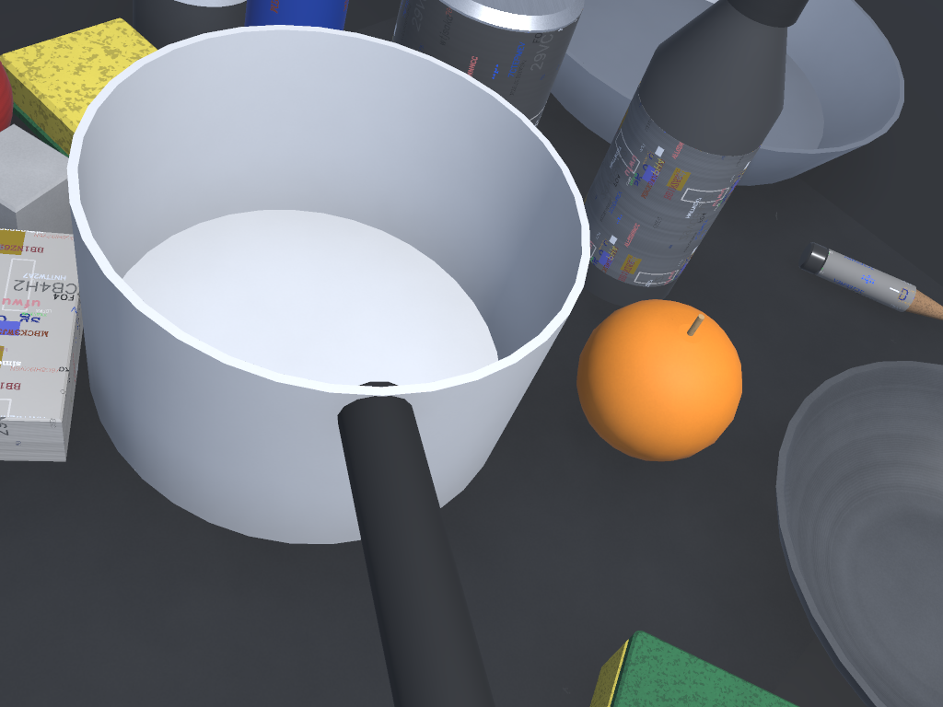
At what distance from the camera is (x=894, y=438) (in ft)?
1.412

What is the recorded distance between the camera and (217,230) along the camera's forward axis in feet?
1.378

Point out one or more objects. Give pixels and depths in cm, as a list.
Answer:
- block (32,184): 36.9 cm

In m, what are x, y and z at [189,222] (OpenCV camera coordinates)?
(-0.118, -0.055, 0.414)

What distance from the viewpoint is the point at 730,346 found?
1.257 feet

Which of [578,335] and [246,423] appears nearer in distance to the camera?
[246,423]

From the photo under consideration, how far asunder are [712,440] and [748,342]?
10.1cm

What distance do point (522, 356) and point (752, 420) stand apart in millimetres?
180

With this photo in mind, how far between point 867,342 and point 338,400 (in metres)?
0.318

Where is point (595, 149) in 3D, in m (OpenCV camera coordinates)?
(0.066, -0.109, 0.530)

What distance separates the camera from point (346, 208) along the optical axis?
1.443 feet

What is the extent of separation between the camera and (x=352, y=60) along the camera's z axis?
15.08 inches

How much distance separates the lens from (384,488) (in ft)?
0.829

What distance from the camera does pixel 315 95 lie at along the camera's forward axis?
39.3cm

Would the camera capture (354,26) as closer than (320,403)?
No

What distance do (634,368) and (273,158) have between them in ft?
0.570

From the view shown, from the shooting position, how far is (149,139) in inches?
14.21

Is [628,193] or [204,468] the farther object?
[628,193]
